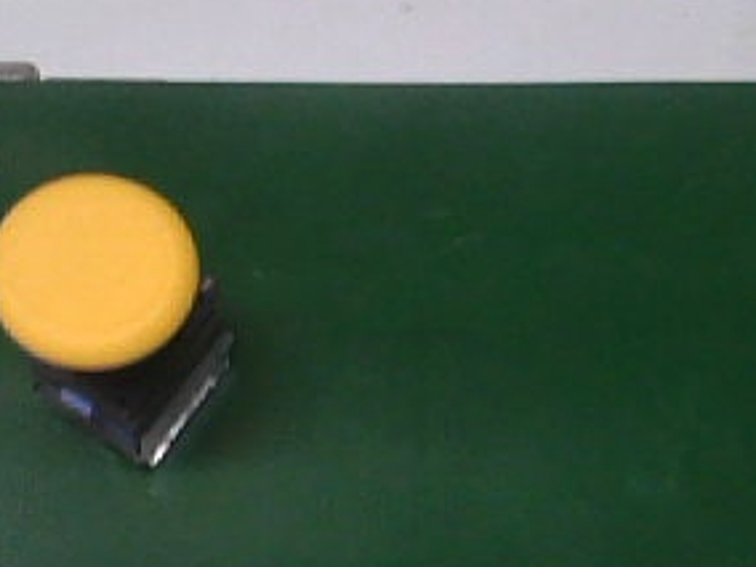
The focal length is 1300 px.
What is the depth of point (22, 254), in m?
0.246
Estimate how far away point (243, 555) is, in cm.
30.2
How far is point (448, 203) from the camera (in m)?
0.328
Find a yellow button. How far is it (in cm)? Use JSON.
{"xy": [91, 254], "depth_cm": 24.7}
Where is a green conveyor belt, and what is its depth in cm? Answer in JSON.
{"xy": [688, 366], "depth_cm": 32.0}
